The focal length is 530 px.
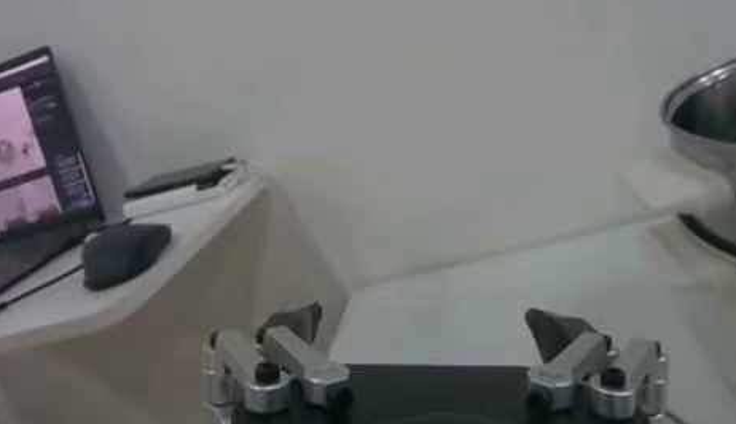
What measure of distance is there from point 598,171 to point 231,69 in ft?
1.646

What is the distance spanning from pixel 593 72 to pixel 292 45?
0.381m

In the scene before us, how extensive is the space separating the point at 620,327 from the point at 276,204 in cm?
48.2

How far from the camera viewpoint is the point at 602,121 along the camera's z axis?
24.75 inches

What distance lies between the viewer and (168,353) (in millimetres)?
918

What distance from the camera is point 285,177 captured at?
750 millimetres

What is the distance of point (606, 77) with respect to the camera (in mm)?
610

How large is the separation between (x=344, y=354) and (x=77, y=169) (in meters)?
0.459

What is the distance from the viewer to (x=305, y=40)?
0.674 meters

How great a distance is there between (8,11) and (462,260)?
72.2cm

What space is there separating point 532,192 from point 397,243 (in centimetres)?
20.1

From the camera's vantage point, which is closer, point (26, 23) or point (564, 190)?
point (564, 190)

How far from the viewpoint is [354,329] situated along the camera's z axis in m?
0.685

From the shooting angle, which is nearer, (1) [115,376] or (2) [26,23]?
(2) [26,23]

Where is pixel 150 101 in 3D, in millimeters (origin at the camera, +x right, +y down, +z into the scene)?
(-305, -157, 753)

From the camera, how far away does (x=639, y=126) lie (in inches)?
24.46

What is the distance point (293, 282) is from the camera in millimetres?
811

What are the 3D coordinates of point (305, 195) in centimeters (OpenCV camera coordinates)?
(-8.8, -2.4, 75.4)

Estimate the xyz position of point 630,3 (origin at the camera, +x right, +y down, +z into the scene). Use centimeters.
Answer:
(30.4, -24.1, 57.5)

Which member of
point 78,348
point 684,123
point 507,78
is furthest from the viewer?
point 78,348

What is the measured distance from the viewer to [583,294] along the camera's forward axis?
0.570 metres

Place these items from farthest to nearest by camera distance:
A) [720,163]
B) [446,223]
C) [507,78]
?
[446,223], [507,78], [720,163]

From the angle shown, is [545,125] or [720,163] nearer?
[720,163]
